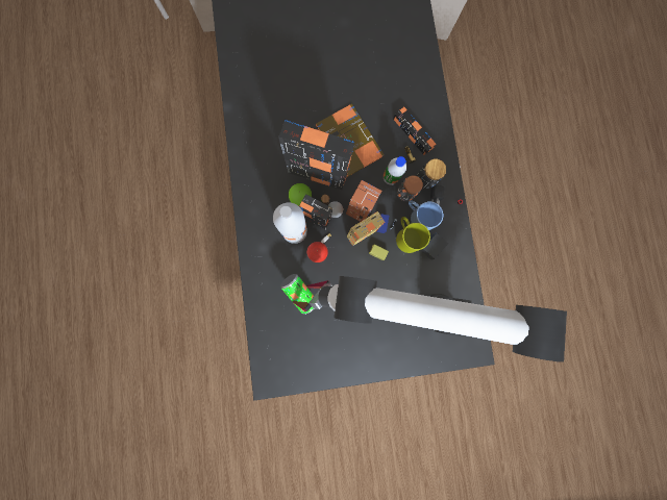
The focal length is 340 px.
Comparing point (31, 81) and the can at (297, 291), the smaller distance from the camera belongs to the can at (297, 291).
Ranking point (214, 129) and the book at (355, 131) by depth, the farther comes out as point (214, 129).
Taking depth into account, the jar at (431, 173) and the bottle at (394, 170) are 0.13 m apart.
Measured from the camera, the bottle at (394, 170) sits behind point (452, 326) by 0.33 m.
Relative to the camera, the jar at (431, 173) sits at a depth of 1.11 m.
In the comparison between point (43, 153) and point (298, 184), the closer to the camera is point (298, 184).
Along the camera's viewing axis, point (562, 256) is 1.89 m out.
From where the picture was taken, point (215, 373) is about 1.75 m away.
